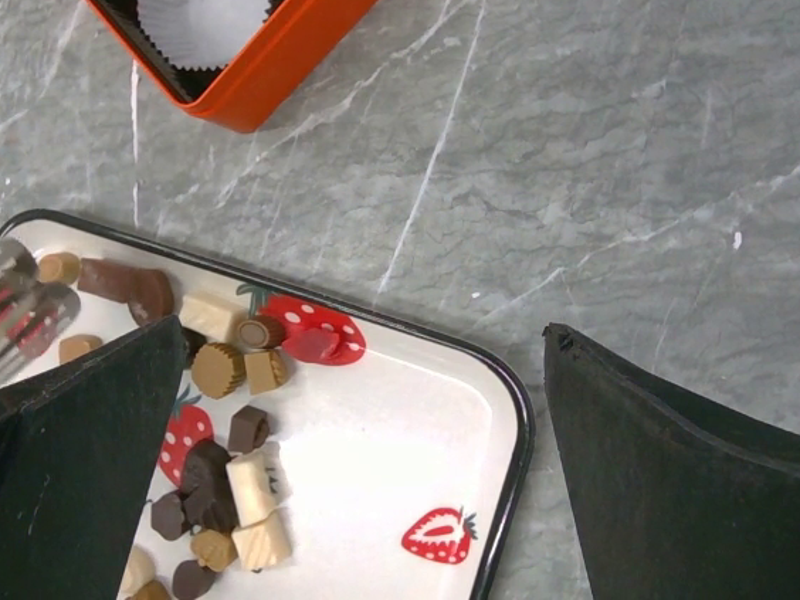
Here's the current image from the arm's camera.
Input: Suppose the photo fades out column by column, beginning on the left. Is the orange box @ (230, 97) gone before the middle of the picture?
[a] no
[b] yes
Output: b
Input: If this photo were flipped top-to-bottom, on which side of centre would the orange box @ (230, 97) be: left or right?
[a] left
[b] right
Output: a
